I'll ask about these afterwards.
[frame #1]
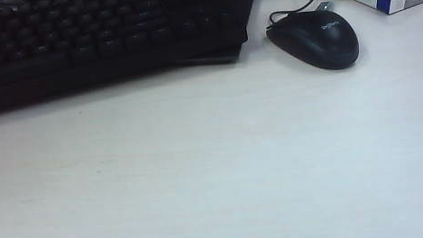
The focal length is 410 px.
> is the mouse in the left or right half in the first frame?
right
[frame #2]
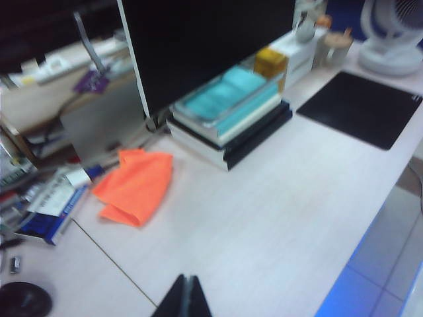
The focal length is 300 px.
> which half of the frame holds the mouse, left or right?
left
